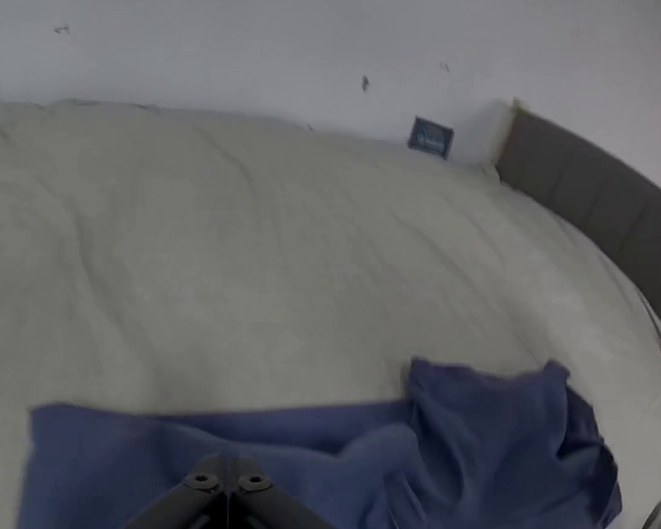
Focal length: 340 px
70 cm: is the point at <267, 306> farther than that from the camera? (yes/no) no
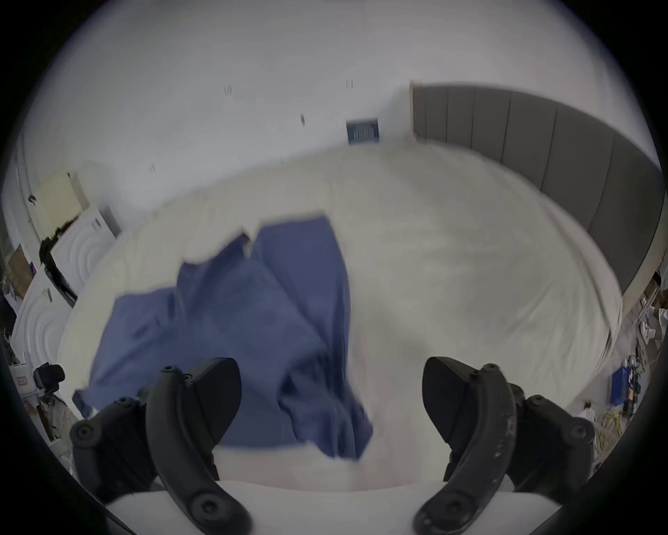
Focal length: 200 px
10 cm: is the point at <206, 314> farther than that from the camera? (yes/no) yes
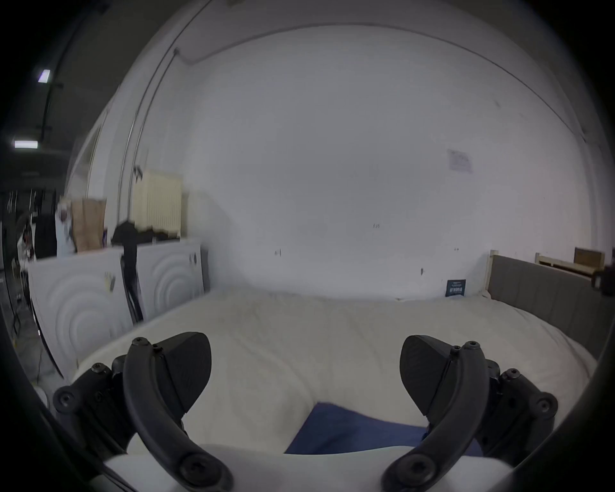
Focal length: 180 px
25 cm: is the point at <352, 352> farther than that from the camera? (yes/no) yes
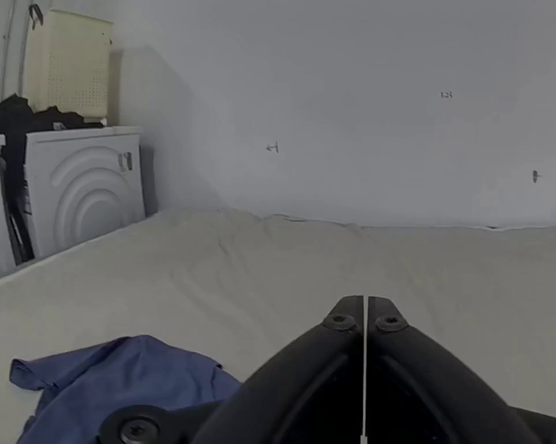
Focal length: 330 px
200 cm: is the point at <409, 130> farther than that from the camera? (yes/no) no
